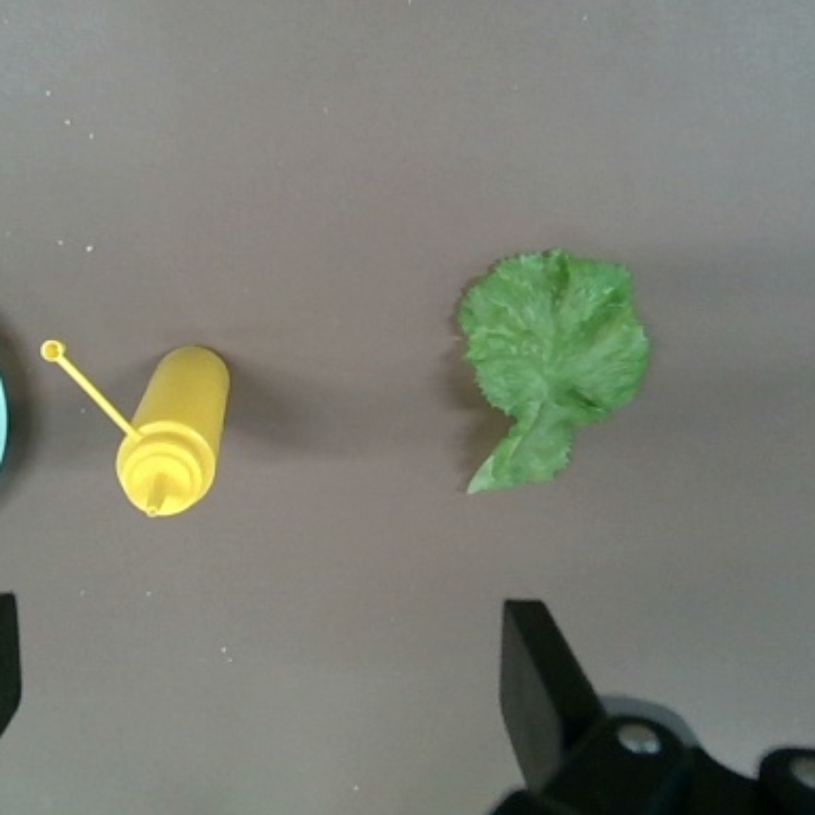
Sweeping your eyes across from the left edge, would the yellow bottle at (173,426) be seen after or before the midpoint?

Before.

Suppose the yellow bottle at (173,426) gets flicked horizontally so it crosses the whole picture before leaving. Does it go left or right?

Right.

